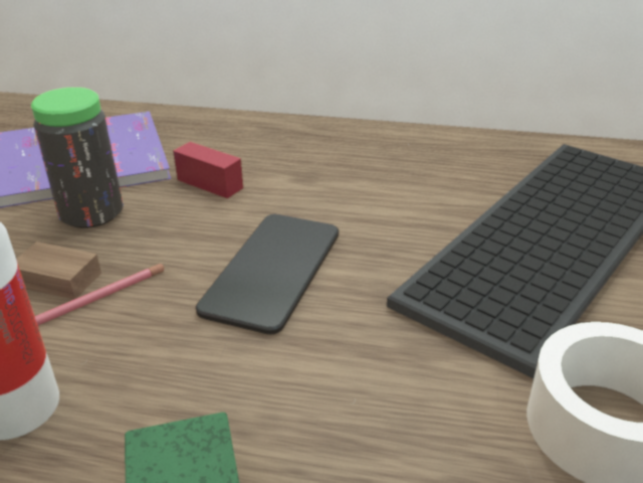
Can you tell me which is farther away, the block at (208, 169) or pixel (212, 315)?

the block at (208, 169)

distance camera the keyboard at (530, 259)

approximately 585 millimetres

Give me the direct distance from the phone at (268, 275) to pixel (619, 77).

approximately 616 millimetres

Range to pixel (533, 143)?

approximately 808 millimetres

